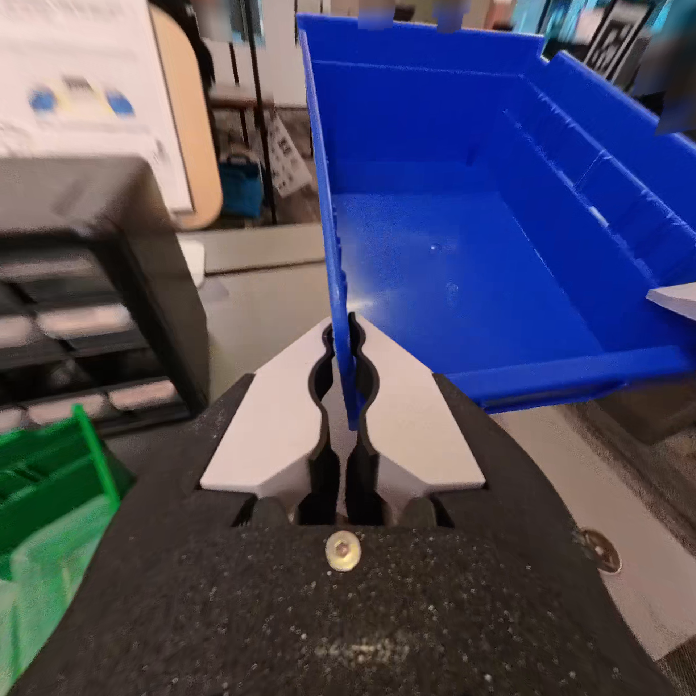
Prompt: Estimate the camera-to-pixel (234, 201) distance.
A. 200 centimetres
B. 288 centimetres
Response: A.

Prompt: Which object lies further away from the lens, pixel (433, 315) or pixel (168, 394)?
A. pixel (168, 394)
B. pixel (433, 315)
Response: A.

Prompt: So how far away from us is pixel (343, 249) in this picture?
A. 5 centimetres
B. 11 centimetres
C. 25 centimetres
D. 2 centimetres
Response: C.

